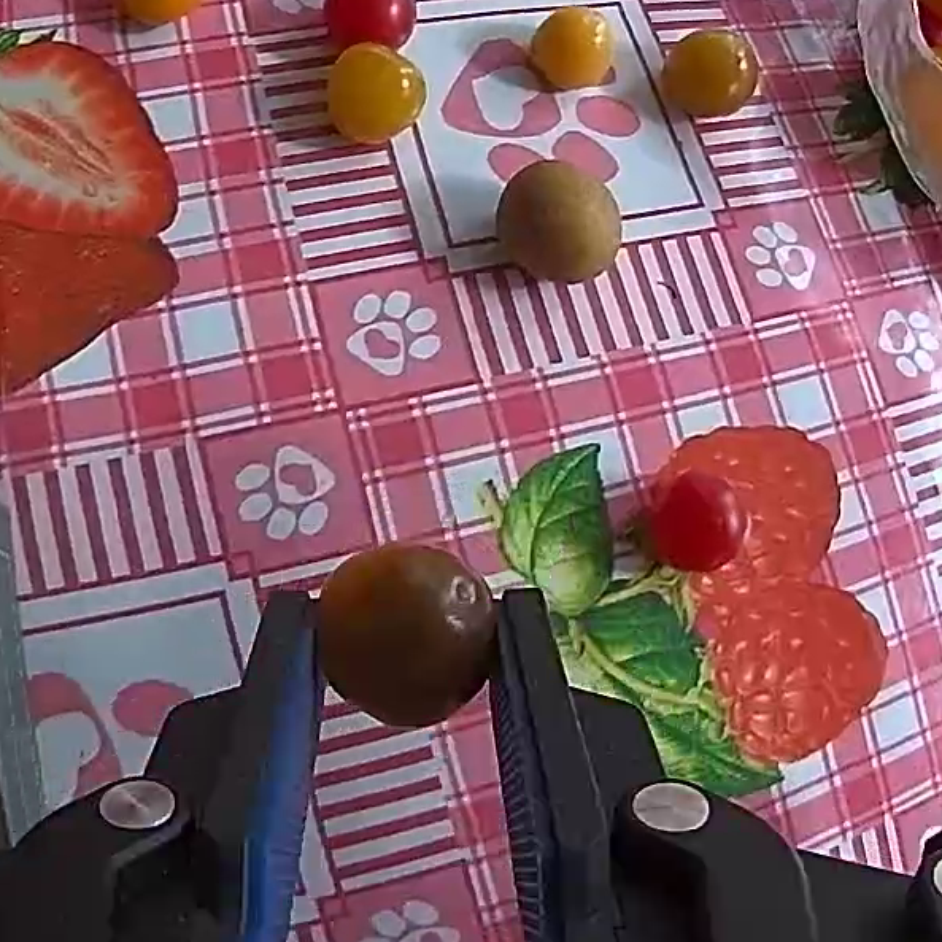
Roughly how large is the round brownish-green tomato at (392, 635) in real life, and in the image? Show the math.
Actual size ≈ 2.1 cm
Endpoints: (316, 635), (496, 635)
Size in pixels = 496 − 316 = 180 px
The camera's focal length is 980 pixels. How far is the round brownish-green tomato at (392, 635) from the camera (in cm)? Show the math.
Distance = focal length × actual size / size in pixels = 980 × 2.1 / 180 = 11.4 cm
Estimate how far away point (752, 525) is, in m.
0.21
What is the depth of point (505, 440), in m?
0.20
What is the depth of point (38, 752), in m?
0.17
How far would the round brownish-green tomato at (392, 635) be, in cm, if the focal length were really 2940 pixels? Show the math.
Distance = focal length × actual size / size in pixels = 2940 × 2.1 / 180 = 34.3 cm
